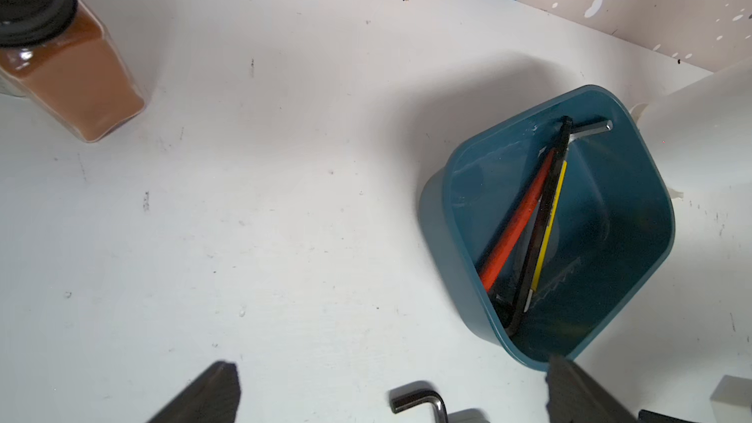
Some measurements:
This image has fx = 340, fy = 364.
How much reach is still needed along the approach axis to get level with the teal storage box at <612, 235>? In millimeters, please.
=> 235 millimeters
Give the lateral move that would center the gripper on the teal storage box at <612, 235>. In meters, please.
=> right 0.234 meters
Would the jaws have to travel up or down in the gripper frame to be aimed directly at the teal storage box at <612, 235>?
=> down
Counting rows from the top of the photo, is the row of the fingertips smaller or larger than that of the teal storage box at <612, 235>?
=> larger
